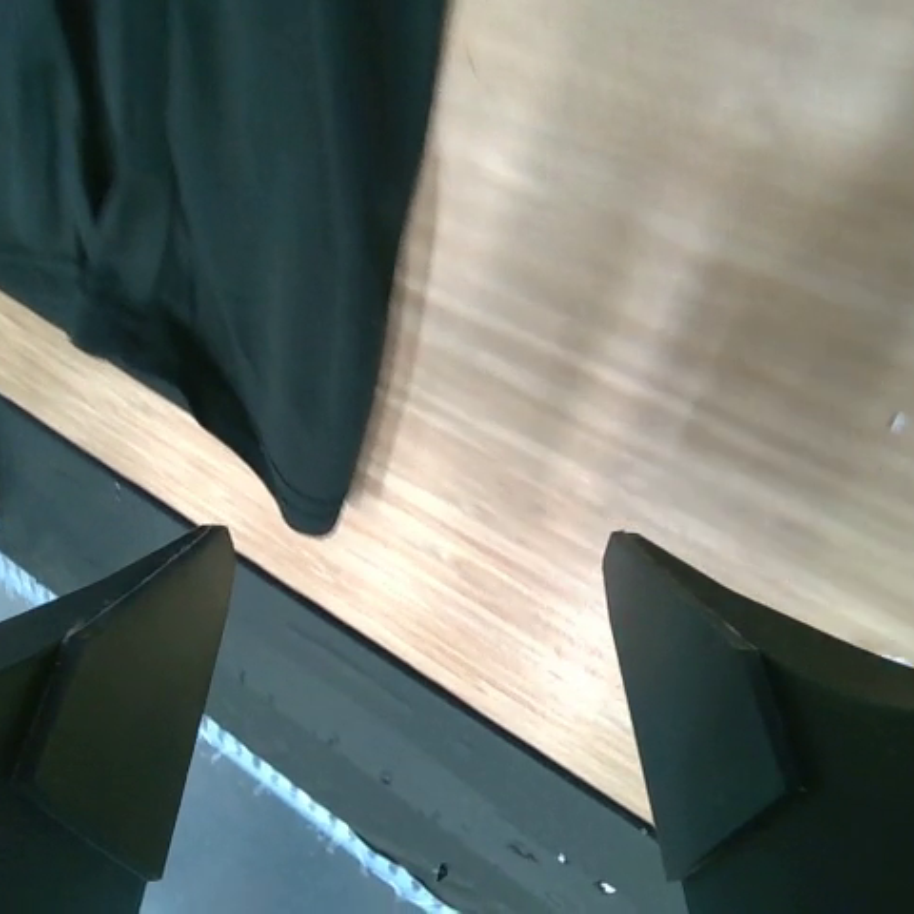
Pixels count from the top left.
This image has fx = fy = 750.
Q: How far should I advance the hand so its fingertips are level with the black fabric seen at <181, 176> (meters)?
A: 0.106 meters.
Q: Quick one: lateral offset from the jaws to the black fabric seen at <181, 176> (meters)?
A: Left 0.065 meters.
